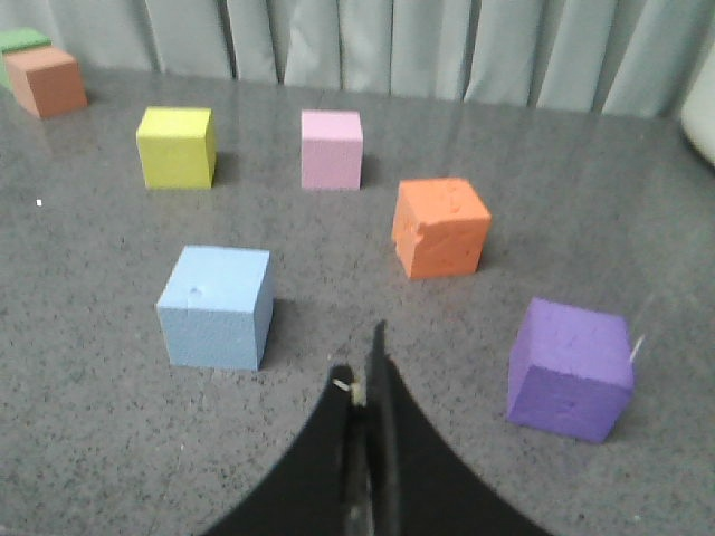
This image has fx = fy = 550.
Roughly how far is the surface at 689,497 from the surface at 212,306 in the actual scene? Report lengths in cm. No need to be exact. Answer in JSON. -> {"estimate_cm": 31}
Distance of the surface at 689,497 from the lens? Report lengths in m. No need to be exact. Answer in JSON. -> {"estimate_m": 0.32}
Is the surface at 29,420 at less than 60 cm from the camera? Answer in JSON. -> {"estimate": true}
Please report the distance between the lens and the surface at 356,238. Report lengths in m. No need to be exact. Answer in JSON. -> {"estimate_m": 0.50}
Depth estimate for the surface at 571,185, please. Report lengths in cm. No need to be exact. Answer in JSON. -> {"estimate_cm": 59}
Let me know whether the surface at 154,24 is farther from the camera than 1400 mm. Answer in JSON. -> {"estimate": false}
